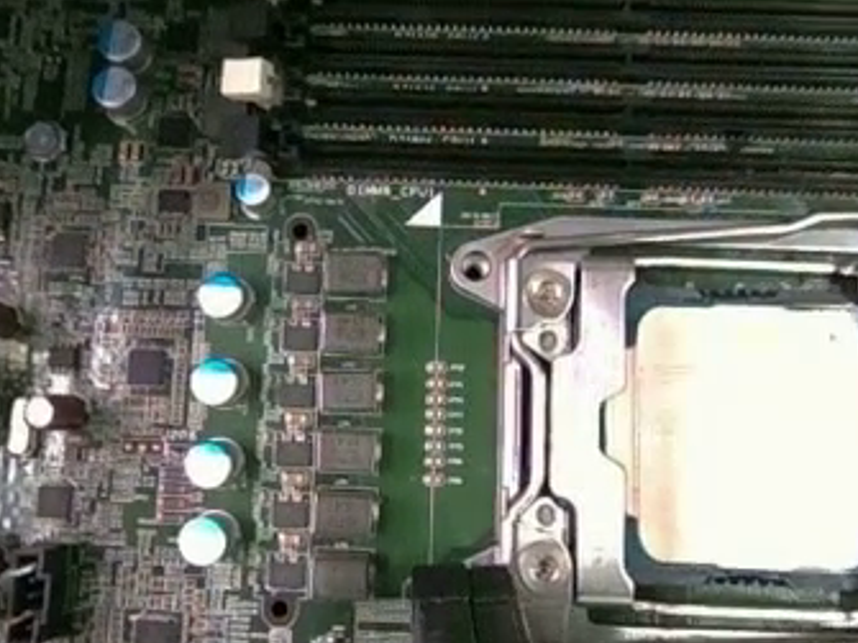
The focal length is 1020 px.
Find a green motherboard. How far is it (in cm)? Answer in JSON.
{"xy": [106, 357], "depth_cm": 18.3}
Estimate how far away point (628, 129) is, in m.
0.189
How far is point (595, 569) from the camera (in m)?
0.168
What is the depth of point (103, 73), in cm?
18.6
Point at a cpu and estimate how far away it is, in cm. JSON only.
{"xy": [749, 439], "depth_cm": 17.0}
